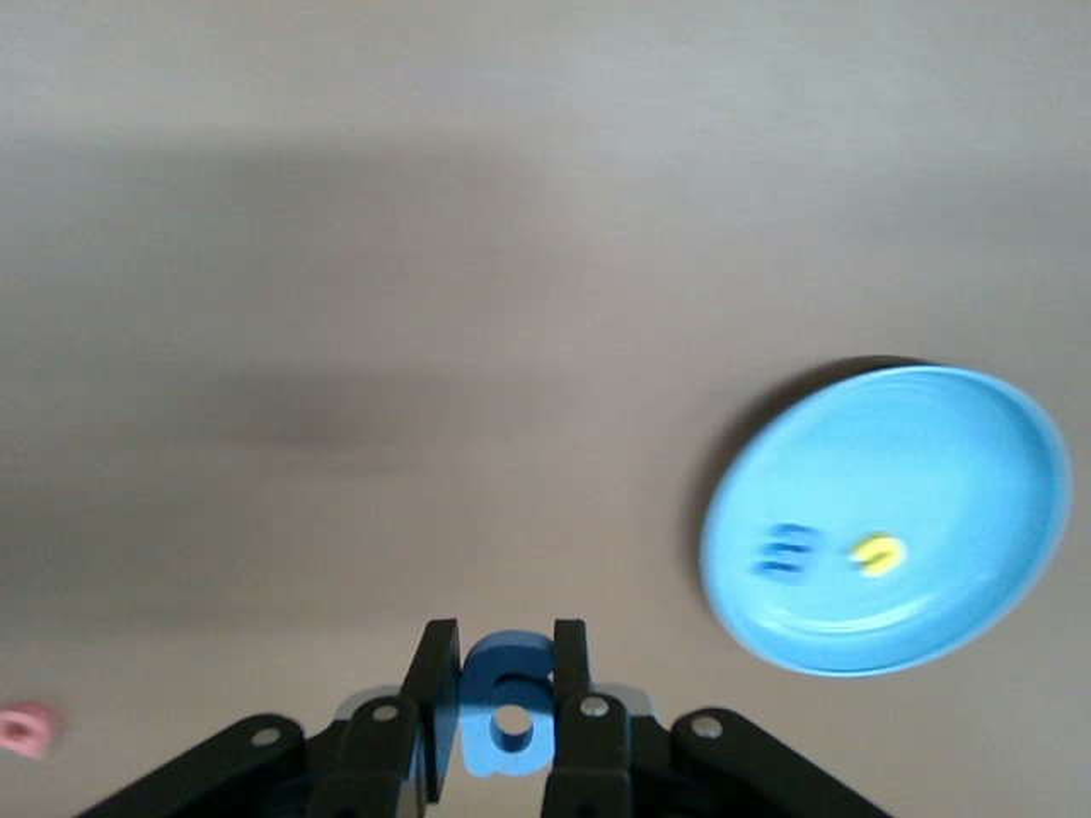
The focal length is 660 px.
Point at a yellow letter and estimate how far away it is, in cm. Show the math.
Position in the image: (878, 553)
Edge pixels: (860, 567), (899, 539)
Size in the image = √((899 - 860)² + (567 - 539)²) = 48 px
Actual size ≈ 2.7 cm
Distance = focal length · actual size / size in the image = 660 · 2.7 / 48 = 37.1 cm
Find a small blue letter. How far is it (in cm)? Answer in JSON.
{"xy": [507, 696], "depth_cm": 14.4}
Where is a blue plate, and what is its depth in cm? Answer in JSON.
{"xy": [955, 428], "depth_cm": 35.0}
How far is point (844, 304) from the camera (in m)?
0.33
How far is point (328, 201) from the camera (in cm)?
29.7
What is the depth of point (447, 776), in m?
0.44
